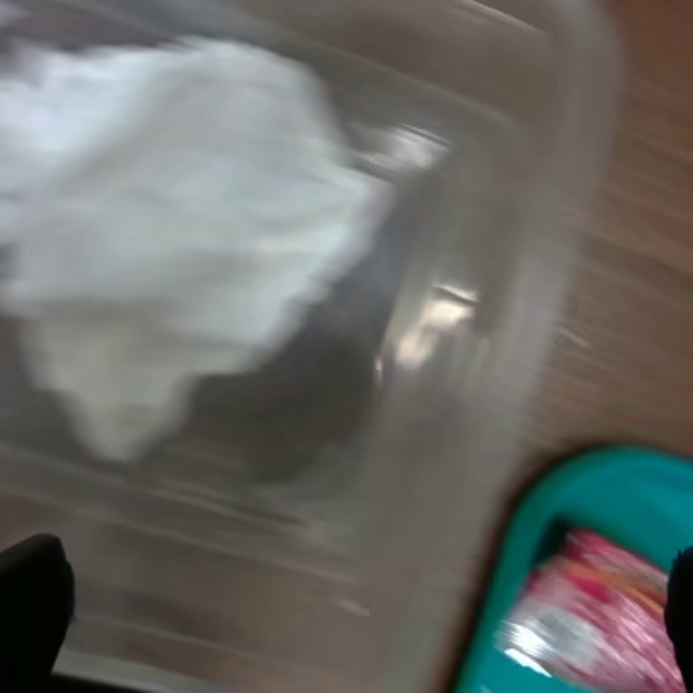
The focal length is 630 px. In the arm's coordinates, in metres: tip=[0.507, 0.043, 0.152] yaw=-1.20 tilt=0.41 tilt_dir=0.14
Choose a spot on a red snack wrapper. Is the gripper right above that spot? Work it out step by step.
Red snack wrapper: pixel (582, 632)
Spot straight below the gripper: (331, 413)
Gap right in the image ≈ 0.097 m
Gap up in the image ≈ -0.083 m
Image right, in the arm's axes = (cos(yaw), sin(yaw)) = (cos(-1.20), sin(-1.20)) = (0.362, -0.932)
Image up, in the arm's axes = (-sin(yaw), cos(yaw)) = (0.932, 0.362)
Move = gap right × image right + gap up × image up = 0.097 × (0.362, -0.932) + (-0.083) × (0.932, 0.362) = (-0.042, -0.120) m
Target = tip + move = (0.507, 0.043) + (-0.042, -0.120) = (0.465, -0.077) m
Length of the move = √((-0.042)² + (-0.120)²) = 0.127 m
Lined up (within 0.02 m)? 0.127 ≥ 0.02, so no
